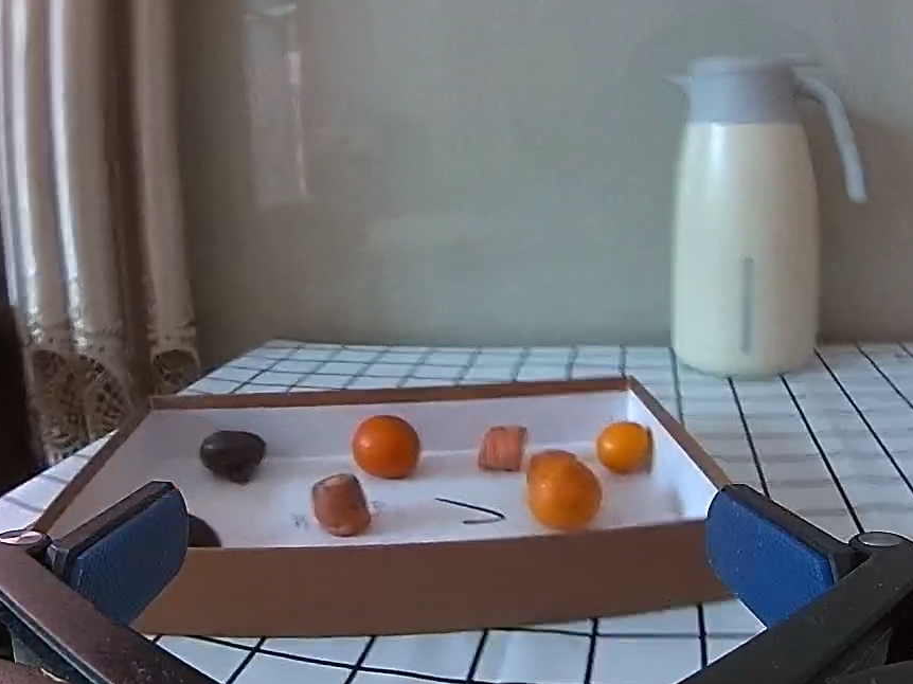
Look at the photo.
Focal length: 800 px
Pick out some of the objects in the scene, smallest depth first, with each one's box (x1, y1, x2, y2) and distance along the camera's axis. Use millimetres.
1. brown tray: [38, 378, 727, 637]; 323 mm
2. orange fruit: [527, 450, 602, 530]; 406 mm
3. brown cork: [311, 472, 372, 537]; 415 mm
4. orange fruit: [595, 420, 652, 474]; 478 mm
5. orange fruit: [351, 414, 420, 480]; 485 mm
6. black oval object: [199, 430, 266, 484]; 487 mm
7. brown cork: [477, 426, 527, 471]; 492 mm
8. white thermal jug: [672, 57, 865, 377]; 638 mm

